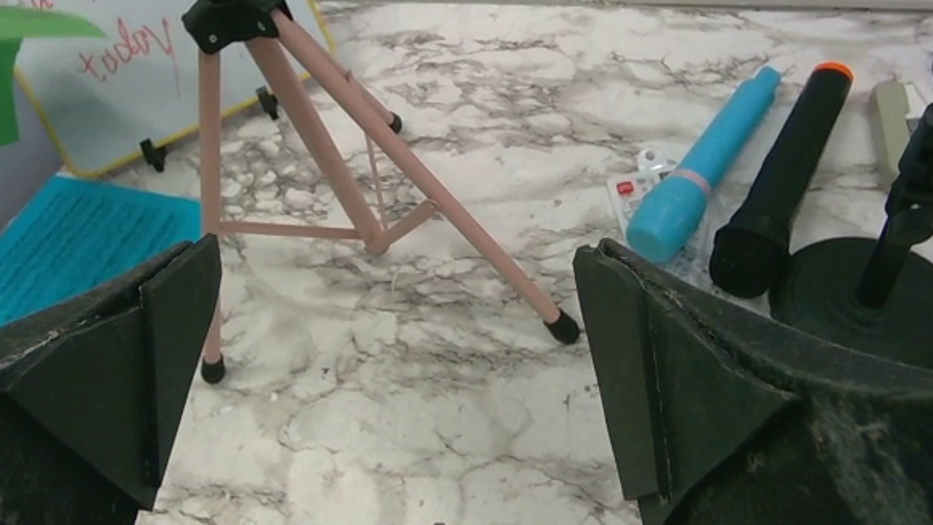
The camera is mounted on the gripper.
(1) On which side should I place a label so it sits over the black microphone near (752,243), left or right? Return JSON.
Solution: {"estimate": "right"}
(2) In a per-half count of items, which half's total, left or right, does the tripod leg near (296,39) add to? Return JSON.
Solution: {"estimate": "left"}
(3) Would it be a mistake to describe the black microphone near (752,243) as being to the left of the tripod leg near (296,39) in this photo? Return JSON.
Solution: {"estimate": "yes"}
